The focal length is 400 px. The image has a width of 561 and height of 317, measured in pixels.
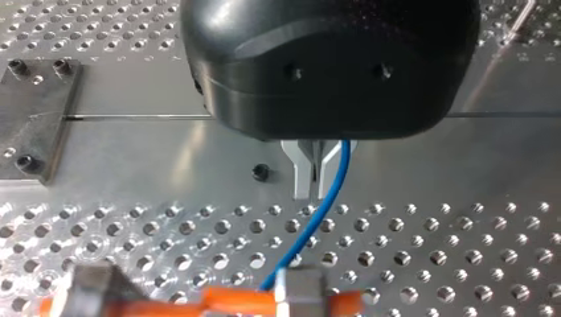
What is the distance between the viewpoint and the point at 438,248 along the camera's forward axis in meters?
0.226

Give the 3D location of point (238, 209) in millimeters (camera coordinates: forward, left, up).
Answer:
(237, 27, -23)

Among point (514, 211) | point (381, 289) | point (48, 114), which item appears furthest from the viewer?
point (48, 114)

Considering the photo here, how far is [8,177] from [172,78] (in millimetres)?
120

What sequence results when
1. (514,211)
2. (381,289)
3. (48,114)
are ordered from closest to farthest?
(381,289) < (514,211) < (48,114)

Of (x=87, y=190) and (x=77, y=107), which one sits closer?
(x=87, y=190)

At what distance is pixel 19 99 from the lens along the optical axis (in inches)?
10.62

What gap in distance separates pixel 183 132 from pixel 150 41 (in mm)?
93

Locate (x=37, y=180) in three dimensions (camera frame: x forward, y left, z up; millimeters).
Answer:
(240, 147, -6)

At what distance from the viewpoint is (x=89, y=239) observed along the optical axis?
0.225 meters

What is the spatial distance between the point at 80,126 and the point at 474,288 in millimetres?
258

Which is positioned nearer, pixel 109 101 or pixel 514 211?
pixel 514 211

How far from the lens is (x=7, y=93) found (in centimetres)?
27.2

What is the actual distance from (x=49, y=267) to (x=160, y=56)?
16.4 centimetres

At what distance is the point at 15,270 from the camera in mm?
216

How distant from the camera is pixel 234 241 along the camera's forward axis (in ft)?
0.742

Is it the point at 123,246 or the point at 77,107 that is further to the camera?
the point at 77,107

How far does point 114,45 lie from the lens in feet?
1.003

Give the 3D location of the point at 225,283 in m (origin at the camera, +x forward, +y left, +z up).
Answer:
(0.214, 0.032, -0.060)

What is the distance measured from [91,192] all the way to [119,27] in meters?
0.147

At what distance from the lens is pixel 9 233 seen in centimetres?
22.7

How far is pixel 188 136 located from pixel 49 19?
0.547 ft

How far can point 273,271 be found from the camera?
217 mm
